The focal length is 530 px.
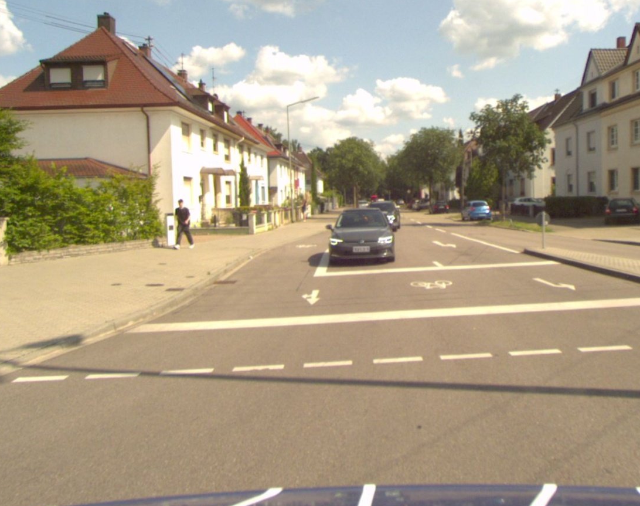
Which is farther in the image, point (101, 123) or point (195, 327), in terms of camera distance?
point (101, 123)

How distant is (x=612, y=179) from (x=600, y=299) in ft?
103

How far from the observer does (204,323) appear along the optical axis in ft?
28.4

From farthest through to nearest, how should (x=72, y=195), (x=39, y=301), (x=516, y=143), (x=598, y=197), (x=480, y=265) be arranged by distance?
(x=598, y=197) → (x=516, y=143) → (x=72, y=195) → (x=480, y=265) → (x=39, y=301)

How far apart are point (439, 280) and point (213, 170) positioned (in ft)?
72.3

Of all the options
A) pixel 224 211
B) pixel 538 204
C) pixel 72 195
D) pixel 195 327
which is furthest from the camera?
pixel 538 204

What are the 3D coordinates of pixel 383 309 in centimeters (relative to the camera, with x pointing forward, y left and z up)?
(887, -110, -92)

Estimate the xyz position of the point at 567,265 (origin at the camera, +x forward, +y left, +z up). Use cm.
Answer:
(1183, -575, -30)

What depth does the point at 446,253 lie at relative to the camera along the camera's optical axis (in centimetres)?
1633

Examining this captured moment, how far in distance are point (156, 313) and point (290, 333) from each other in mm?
2725

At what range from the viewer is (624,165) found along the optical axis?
3253 centimetres

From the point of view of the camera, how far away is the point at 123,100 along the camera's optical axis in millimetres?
25919

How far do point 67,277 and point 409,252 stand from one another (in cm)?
970

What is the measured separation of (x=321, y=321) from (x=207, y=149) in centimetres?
2540

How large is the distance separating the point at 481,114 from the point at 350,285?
2406 centimetres

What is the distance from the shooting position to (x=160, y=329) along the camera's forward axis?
8411mm

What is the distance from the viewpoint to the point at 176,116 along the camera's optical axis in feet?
87.2

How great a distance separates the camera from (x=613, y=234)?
22.1 meters

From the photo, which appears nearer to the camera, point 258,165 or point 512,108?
point 512,108

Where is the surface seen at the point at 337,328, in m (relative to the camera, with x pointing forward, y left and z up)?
(7.73, -0.30, -1.06)

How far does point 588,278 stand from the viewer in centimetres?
1013

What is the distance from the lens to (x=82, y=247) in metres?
16.9

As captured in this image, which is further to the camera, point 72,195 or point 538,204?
point 538,204
